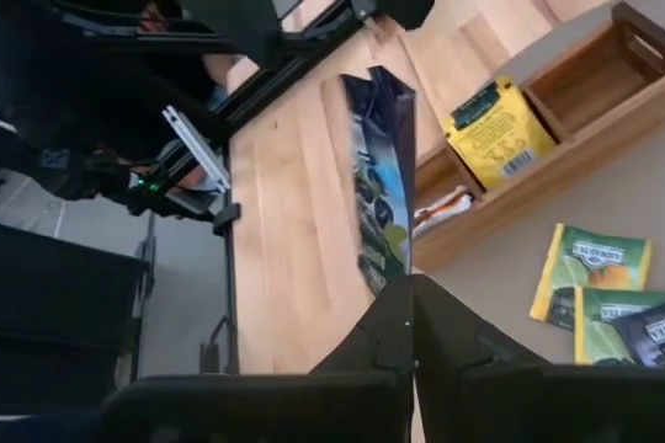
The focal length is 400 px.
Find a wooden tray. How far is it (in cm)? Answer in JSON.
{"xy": [612, 90], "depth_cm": 32.1}
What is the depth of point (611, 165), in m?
0.309
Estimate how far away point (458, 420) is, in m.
0.064
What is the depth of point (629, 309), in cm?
26.1
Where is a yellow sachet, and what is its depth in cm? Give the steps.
Location: (500, 139)
Edges: (462, 156), (531, 109)
Size in pixels = sqrt((531 - 462)**2 + (156 - 109)**2) = 83 px
True size ~ 6.5 cm
Depth = focal length * true size / size in pixels = 400 * 6.5 / 83 = 31.3 cm
